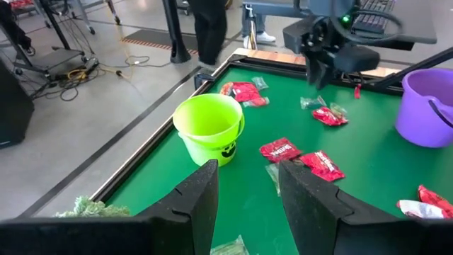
Question: In the camera's frame, with x right, y forward, z up, what is the (x, y, z) position of the pale greenish crinkly-wrapped sweet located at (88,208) in centimeters?
Answer: (-19.3, 31.5, -10.9)

Question: Relative to the gripper's fingertips, what are the x, y and z of the red candy packet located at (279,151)? Camera axes x right, y forward, z up; units centimeters.
Answer: (10.9, 42.9, -3.1)

